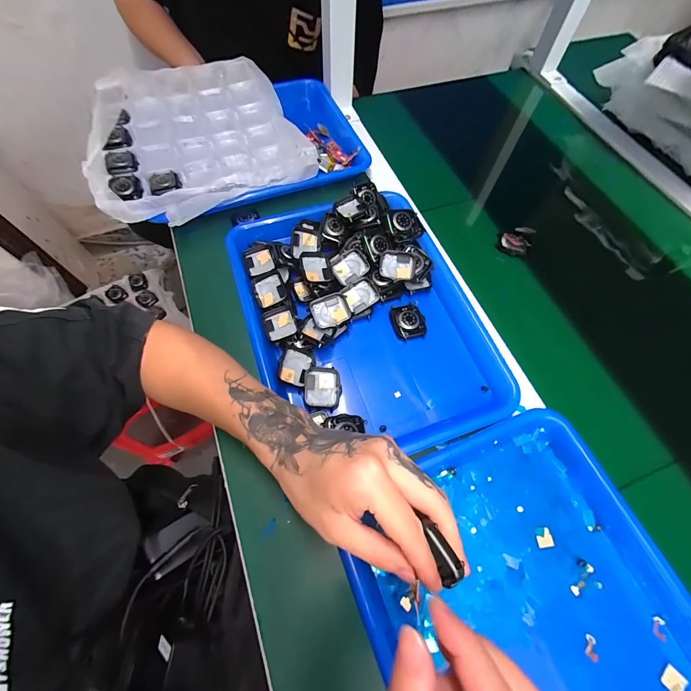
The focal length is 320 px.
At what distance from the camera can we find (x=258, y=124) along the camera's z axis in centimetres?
48.8

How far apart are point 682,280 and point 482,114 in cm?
62.5

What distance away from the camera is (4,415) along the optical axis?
231 mm

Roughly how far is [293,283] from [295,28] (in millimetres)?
665

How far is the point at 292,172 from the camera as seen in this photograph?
43.2cm

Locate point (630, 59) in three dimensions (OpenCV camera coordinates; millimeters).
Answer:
(453, -455, 514)

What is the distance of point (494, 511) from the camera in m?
0.30

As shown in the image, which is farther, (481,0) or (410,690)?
(481,0)

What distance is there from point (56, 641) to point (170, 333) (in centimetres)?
25.6

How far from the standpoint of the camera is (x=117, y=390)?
0.30m

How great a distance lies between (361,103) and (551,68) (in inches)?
14.29

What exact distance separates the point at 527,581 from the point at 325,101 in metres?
0.69

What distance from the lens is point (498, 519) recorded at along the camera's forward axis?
0.985ft

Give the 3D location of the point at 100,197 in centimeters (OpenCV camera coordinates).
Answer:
(-30.1, -18.1, 39.6)

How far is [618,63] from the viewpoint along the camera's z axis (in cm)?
52.9

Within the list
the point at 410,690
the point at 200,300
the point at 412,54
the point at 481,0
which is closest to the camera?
the point at 410,690

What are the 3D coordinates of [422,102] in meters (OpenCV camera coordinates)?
(0.155, -0.486, 0.645)

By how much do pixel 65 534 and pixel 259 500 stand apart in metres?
0.16

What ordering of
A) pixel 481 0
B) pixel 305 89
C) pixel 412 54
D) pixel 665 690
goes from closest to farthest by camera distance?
pixel 665 690, pixel 305 89, pixel 481 0, pixel 412 54

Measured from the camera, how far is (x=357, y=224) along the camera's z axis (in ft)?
1.35

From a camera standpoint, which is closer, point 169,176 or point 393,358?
point 393,358

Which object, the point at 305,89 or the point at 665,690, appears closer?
the point at 665,690

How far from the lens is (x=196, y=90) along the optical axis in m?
0.52
